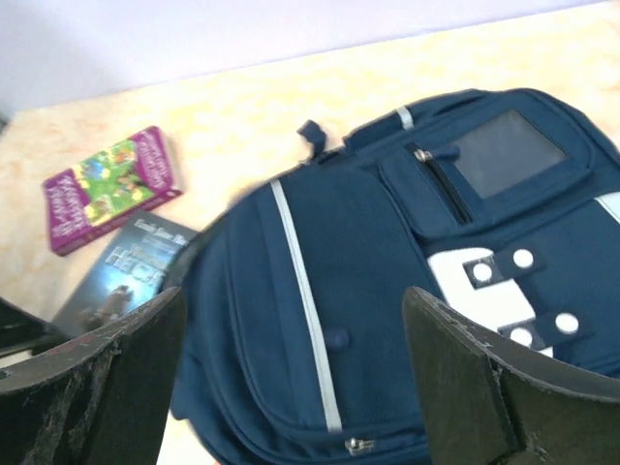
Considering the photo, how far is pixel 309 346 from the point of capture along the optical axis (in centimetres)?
33.8

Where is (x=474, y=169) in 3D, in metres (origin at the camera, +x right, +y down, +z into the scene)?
(0.154, -0.059, 0.393)

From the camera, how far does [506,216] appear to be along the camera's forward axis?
36.2cm

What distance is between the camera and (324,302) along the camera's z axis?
1.174 feet

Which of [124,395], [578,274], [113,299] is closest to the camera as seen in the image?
[124,395]

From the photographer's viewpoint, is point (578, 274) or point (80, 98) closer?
point (578, 274)

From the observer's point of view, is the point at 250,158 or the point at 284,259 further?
the point at 250,158

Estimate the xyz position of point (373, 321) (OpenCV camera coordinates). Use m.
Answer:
(0.053, 0.073, 0.347)

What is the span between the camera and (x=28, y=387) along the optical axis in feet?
0.20

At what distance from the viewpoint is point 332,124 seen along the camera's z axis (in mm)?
566

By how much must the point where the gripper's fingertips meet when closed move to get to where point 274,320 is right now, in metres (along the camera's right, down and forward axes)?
(-0.025, 0.053, 0.205)

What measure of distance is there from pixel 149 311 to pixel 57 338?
42.7cm

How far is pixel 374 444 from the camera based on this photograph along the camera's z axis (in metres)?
0.30

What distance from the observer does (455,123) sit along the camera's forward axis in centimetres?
42.7

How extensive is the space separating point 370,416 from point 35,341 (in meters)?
0.36

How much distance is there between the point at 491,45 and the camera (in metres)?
0.56

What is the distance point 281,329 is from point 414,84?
1.270 ft

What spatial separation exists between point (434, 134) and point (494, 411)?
0.38 metres

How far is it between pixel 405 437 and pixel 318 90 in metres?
0.47

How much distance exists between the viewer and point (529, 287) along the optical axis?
0.34 m

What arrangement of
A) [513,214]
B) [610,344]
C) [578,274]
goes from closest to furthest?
[610,344] < [578,274] < [513,214]

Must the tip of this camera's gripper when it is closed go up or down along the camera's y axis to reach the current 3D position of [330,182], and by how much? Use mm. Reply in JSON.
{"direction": "up", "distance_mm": 73}

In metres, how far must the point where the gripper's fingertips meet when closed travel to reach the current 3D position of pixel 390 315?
0.22

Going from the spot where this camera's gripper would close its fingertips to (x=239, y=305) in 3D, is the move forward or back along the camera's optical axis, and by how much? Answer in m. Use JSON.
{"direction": "forward", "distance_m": 0.214}

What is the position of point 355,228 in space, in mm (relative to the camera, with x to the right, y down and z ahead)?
(42, -4, 397)

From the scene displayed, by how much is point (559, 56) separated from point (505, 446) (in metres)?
0.58

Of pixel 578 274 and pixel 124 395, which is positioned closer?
pixel 124 395
